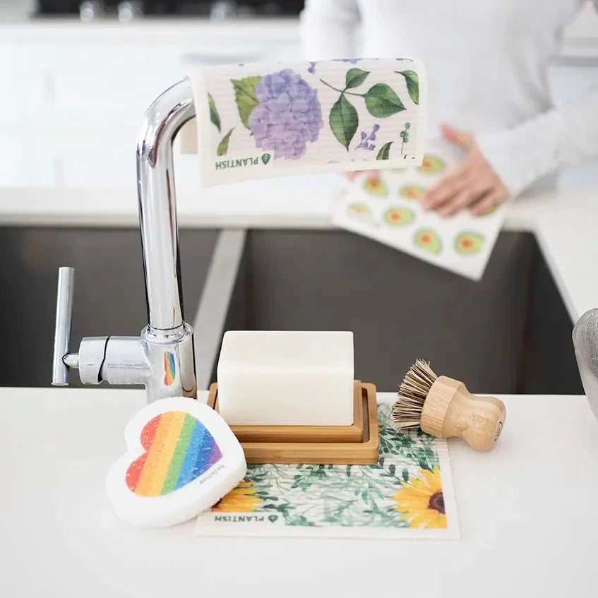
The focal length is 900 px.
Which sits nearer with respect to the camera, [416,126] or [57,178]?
[416,126]

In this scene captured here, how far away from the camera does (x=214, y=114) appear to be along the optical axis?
2.14ft

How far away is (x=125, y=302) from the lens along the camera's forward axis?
4.71 ft

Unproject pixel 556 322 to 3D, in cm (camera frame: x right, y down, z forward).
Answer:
(37, 3, 128)

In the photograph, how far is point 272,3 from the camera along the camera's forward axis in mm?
2970

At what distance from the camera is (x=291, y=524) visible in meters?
0.73

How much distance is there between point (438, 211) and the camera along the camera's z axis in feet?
4.70

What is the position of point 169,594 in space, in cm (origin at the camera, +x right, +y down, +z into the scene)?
(-9, 22, 66)

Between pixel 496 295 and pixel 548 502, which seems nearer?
pixel 548 502

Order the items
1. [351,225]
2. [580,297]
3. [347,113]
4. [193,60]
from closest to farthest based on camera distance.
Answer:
1. [347,113]
2. [580,297]
3. [351,225]
4. [193,60]

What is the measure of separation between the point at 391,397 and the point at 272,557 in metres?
0.26

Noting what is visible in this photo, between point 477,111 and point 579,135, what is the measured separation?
22cm

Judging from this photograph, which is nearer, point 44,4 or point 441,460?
point 441,460

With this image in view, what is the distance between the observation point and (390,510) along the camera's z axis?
2.43ft

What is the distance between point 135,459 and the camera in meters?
0.76

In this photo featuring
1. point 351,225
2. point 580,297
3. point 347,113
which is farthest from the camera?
point 351,225

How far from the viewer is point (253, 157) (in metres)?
0.68

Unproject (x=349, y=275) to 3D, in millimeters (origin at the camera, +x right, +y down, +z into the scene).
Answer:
(81, -37, 1428)

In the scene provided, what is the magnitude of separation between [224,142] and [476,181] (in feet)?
2.82

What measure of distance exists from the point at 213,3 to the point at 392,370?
188 cm

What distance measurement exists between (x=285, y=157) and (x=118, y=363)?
0.84ft

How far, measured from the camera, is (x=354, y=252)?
55.8 inches

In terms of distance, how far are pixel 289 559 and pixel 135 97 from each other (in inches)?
96.4
